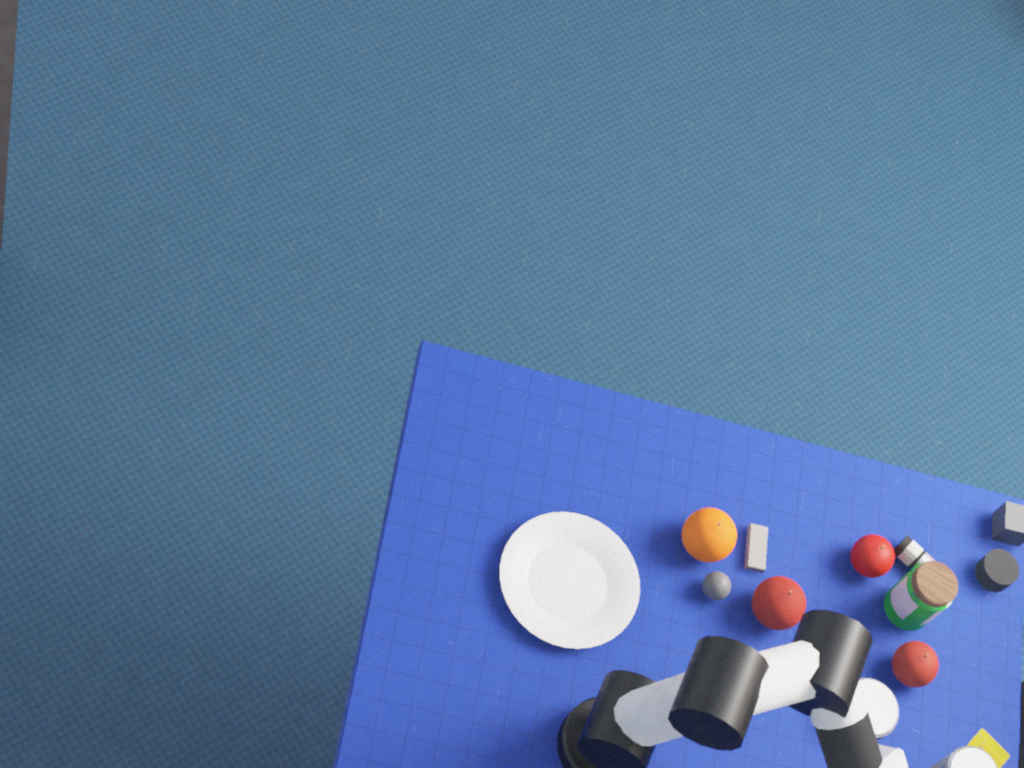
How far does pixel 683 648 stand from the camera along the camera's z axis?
2765 millimetres

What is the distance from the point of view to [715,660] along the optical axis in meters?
2.379

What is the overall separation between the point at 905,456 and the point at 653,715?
4.967ft

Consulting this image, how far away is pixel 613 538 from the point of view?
2795 mm

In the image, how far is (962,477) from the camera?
3.849 meters

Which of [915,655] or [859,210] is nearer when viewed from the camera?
[915,655]

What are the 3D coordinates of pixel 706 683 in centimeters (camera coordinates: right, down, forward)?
(22.6, 34.8, 236.2)

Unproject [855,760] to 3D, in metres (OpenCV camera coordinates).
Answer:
(0.421, 0.461, 2.488)

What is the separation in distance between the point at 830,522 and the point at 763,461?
5.08 inches

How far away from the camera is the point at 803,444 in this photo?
2.961m

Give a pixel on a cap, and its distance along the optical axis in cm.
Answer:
(997, 570), 291.2 cm

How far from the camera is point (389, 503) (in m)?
2.752

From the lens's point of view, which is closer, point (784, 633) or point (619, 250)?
point (784, 633)

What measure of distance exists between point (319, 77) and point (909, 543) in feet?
5.217

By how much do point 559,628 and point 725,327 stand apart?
4.176 ft

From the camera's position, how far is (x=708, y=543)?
109.35 inches

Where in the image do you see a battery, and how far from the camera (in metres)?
(911, 553), 2.888 metres

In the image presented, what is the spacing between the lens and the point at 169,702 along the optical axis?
3267 millimetres
